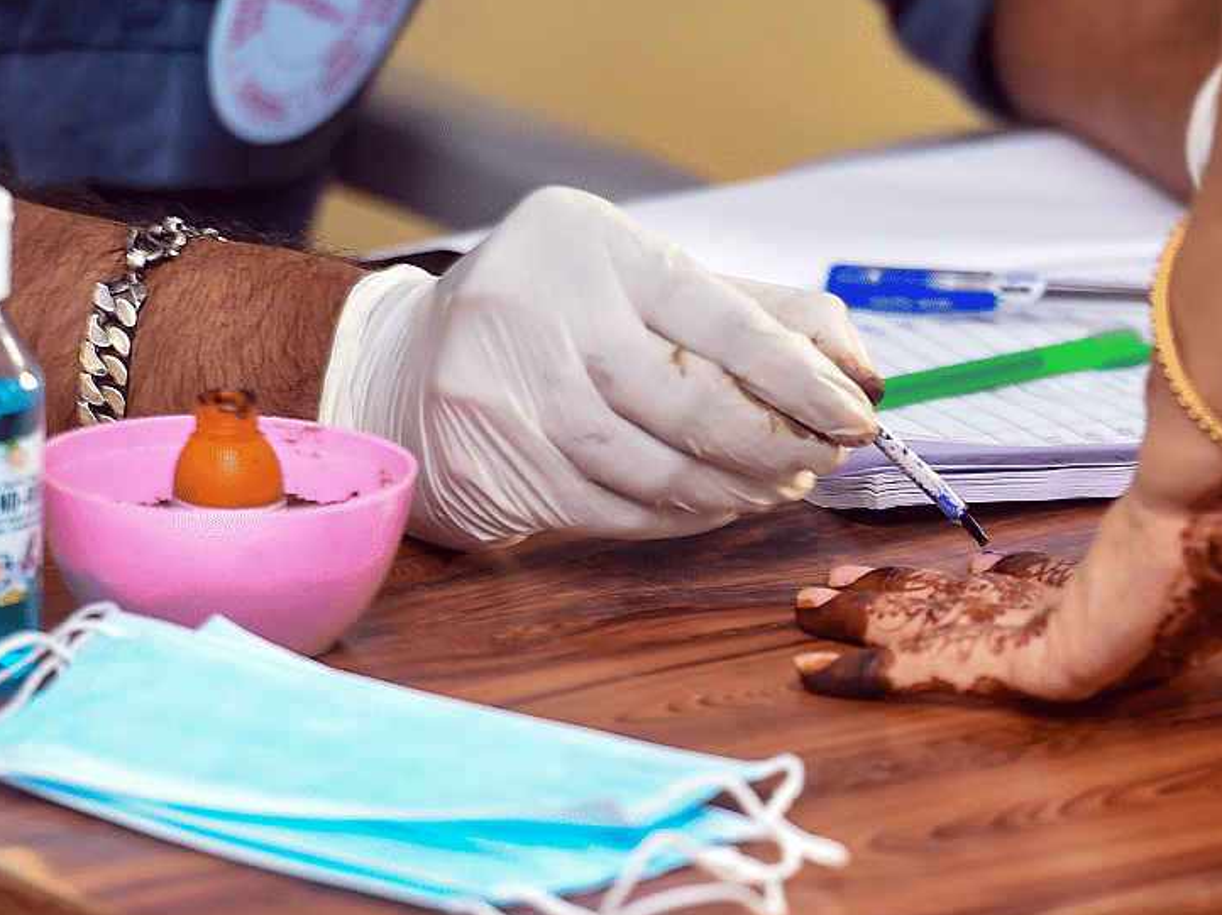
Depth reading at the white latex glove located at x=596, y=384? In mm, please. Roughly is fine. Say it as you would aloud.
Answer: seven hundred ninety-five millimetres
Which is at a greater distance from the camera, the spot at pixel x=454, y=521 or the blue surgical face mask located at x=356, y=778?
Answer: the spot at pixel x=454, y=521
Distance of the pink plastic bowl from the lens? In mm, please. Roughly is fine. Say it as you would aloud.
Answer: seven hundred nineteen millimetres
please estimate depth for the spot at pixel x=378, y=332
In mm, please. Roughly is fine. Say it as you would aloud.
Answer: eight hundred fifty-seven millimetres
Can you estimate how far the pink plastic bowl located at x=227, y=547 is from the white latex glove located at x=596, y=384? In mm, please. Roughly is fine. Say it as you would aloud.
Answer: one hundred nineteen millimetres
